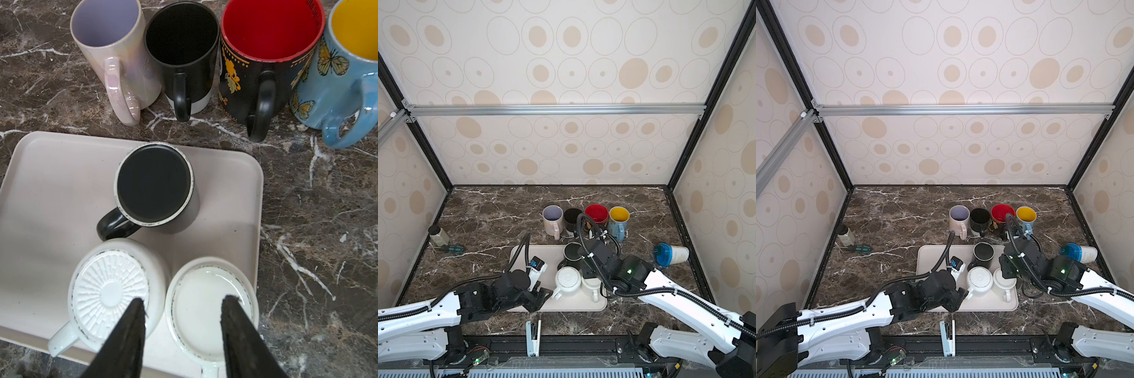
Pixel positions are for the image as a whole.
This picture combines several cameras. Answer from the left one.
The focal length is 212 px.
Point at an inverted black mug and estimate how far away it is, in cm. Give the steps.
Location: (155, 187)
Opposite edges: (140, 145), (149, 227)
Apparent size = √((149 − 140)² + (227 − 145)²) = 82 px
True size ≈ 7.7 cm
Depth = focal length × true size / apparent size = 212 × 7.7 / 82 = 19.9 cm
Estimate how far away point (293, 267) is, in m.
0.257
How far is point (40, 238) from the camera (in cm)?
30.4
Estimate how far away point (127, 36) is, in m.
0.230
